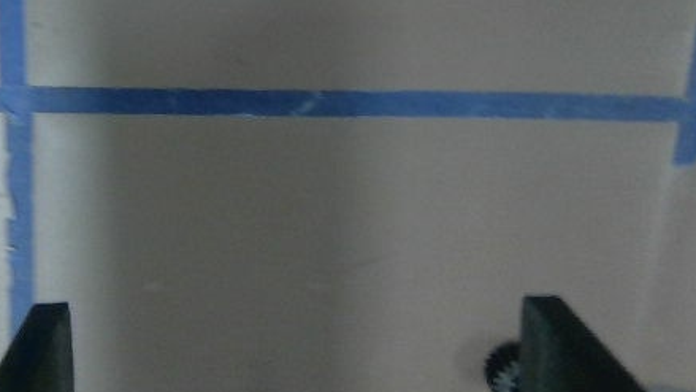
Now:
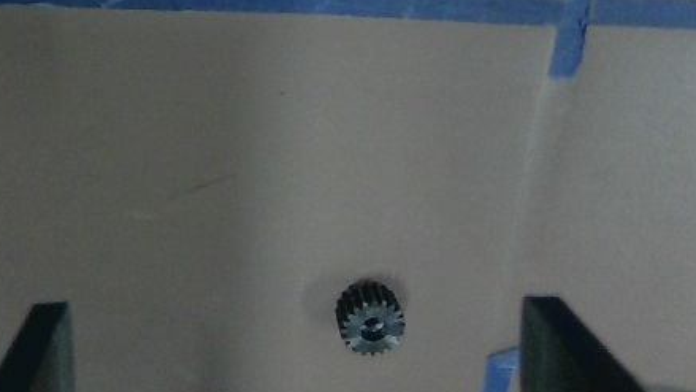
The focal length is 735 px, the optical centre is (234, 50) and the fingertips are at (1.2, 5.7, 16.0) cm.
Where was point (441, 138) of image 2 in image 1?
[578, 219]
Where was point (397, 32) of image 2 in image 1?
[539, 130]
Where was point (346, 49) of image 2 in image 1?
[495, 146]
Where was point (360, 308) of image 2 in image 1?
[509, 366]
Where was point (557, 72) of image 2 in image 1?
[679, 160]
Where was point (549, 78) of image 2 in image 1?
[672, 166]
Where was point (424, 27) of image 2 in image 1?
[562, 126]
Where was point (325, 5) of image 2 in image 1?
[478, 109]
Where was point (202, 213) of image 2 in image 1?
[370, 284]
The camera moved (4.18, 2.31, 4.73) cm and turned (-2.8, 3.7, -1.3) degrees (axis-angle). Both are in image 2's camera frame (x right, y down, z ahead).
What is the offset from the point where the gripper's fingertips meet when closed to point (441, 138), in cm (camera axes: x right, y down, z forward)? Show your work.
Match in image 1: (578, 219)
Lens distortion: small
With the camera's turn undone = (578, 219) rotated by (2.8, -3.7, 1.3) degrees = (515, 184)
Parallax in x = 515 - 441 = 74 px
Pixels from centre = 515 - 234 = 281 px
Depth = (focal length * move right - pixels from centre * move ahead) / parallax = (735 * 4.18 - 281 * 4.73) / 74 = (3072.3 - 1329.13) / 74 = 1743.17 / 74 = 23.6 cm
Right of the camera = (x - centre x) * depth / focal length = (441 - 234) * 23.6 / 735 = 6.6 cm
Down from the camera = (y - centre y) * depth / focal length = (138 - 50) * 23.6 / 735 = 2.8 cm
Offset = (right, down, depth) - fingertips = (6.6, 2.8, 23.6) - (1.2, 5.7, 16.0) = (5.4, -2.9, 7.6) cm
Would the fingertips close on that exact spot? no
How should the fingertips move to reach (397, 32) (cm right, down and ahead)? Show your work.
Match in image 1: (539, 130)
Lens distortion: small
With the camera's turn undone = (539, 130) rotated by (2.8, -3.7, 1.3) degrees = (482, 98)
Parallax in x = 482 - 397 = 85 px
Pixels from centre = 482 - 234 = 248 px
Depth = (focal length * move right - pixels from centre * move ahead) / parallax = (735 * 4.18 - 248 * 4.73) / 85 = (3072.3 - 1173.04) / 85 = 1899.26 / 85 = 22.3 cm
Right of the camera = (x - centre x) * depth / focal length = (397 - 234) * 22.3 / 735 = 4.9 cm
Down from the camera = (y - centre y) * depth / focal length = (32 - 50) * 22.3 / 735 = -0.5 cm
Offset = (right, down, depth) - fingertips = (4.9, -0.5, 22.3) - (1.2, 5.7, 16.0) = (3.7, -6.2, 6.3) cm
Would the fingertips close on that exact spot? no
